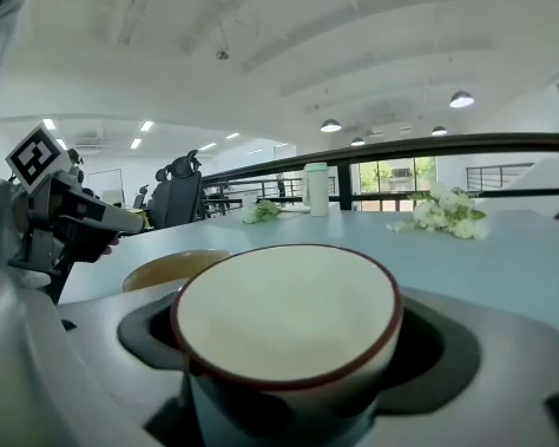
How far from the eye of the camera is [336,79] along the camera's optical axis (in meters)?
3.43

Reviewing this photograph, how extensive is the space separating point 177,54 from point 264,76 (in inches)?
83.27

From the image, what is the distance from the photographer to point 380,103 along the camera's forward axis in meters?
4.06

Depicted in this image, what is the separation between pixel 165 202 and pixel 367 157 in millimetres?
1557

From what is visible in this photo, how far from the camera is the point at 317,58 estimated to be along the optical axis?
282.6cm

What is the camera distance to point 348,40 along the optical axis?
7.328ft

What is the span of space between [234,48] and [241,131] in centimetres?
176.3

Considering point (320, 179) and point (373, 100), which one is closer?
point (320, 179)

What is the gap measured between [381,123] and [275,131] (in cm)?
366.0

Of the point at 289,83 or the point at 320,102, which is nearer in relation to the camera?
the point at 289,83

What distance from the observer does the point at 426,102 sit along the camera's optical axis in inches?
136.02

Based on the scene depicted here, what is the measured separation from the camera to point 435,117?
3682 mm

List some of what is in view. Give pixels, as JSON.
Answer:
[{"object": "beige bowl", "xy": [162, 268]}]

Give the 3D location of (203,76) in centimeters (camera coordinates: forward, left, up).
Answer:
(260.9, 153.4, 279.5)

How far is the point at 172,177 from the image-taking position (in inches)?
48.50

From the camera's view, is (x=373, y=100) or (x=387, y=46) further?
(x=373, y=100)

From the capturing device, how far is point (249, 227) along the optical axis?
560 millimetres

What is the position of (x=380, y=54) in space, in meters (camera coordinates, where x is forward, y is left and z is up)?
(2.448, -2.166, 3.563)
